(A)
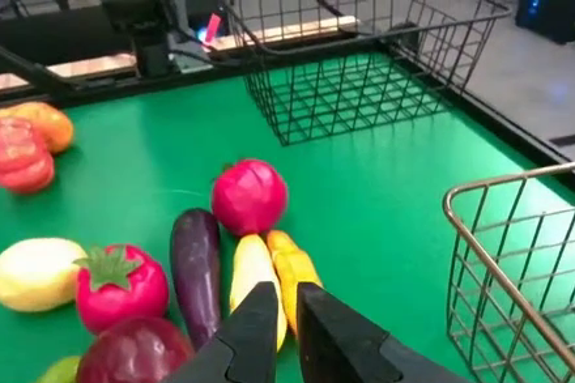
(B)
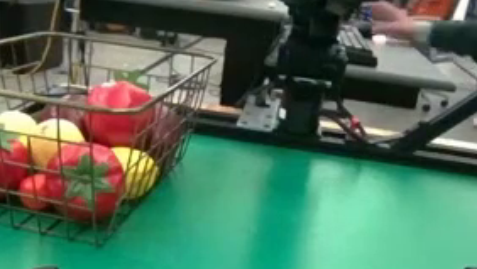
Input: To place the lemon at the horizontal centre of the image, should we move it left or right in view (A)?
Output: right
